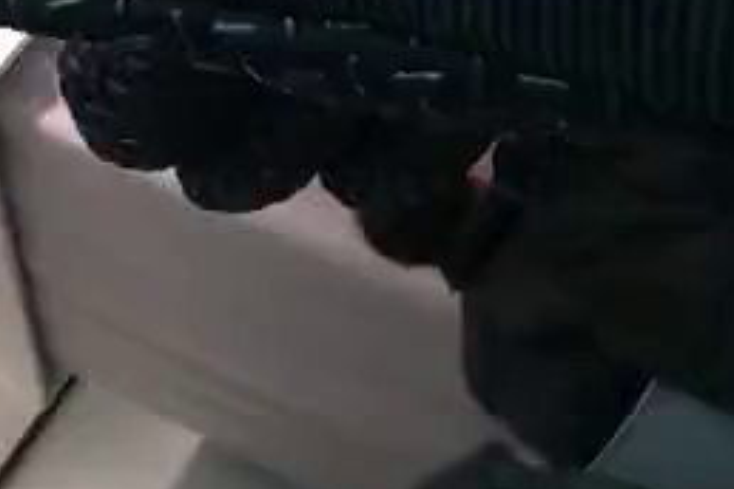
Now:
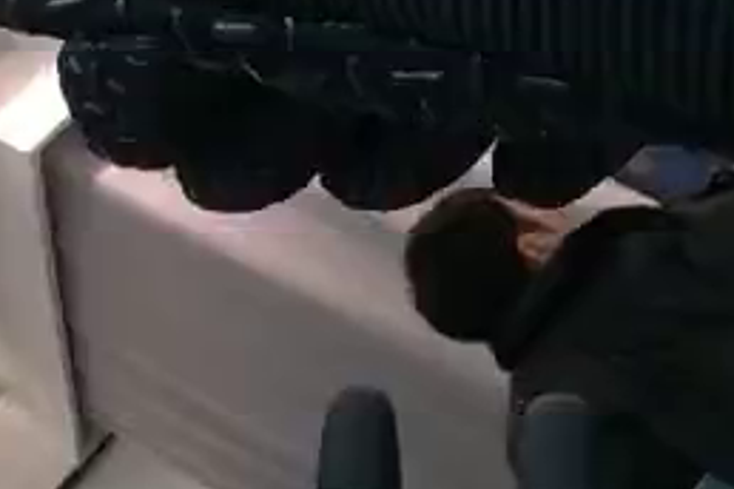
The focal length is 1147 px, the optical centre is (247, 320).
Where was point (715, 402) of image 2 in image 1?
[658, 310]
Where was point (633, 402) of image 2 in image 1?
[579, 315]
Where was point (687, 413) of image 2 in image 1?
[631, 323]
